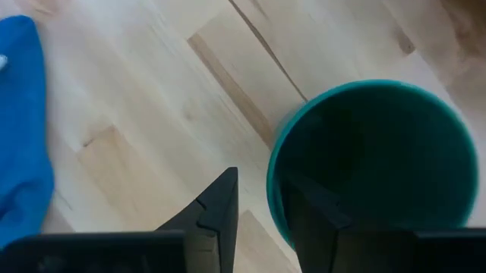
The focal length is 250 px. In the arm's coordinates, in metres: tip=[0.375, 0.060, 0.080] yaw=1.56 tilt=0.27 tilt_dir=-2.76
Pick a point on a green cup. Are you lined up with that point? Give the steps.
Green cup: pixel (375, 139)
Going straight down, the gripper lands at: (267, 146)
Gap right in the image ≈ 0.067 m
Gap up in the image ≈ 0.011 m
Image right, in the arm's axes = (cos(yaw), sin(yaw)) = (cos(1.56), sin(1.56)) = (0.011, 1.000)
Image up, in the arm's axes = (-sin(yaw), cos(yaw)) = (-1.000, 0.011)
Move = gap right × image right + gap up × image up = 0.067 × (0.011, 1.000) + 0.011 × (-1.000, 0.011) = (-0.010, 0.067) m
Goal = tip + move = (0.375, 0.060) + (-0.010, 0.067) = (0.365, 0.127) m
Distance to move = √((-0.010)² + 0.067²) = 0.068 m
Lined up (within 0.02 m)? 0.068 ≥ 0.02, so no
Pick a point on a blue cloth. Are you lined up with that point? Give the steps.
Blue cloth: pixel (26, 170)
Going straight down, the gripper lands at: (267, 146)
Gap right in the image ≈ -0.188 m
Gap up in the image ≈ -0.017 m
Image right, in the arm's axes = (cos(yaw), sin(yaw)) = (cos(1.56), sin(1.56)) = (0.011, 1.000)
Image up, in the arm's axes = (-sin(yaw), cos(yaw)) = (-1.000, 0.011)
Move = gap right × image right + gap up × image up = -0.188 × (0.011, 1.000) + (-0.017) × (-1.000, 0.011) = (0.015, -0.188) m
Goal = tip + move = (0.375, 0.060) + (0.015, -0.188) = (0.390, -0.128) m
Distance to move = √(0.015² + (-0.188)²) = 0.189 m
Lined up (within 0.02 m)? 0.189 ≥ 0.02, so no
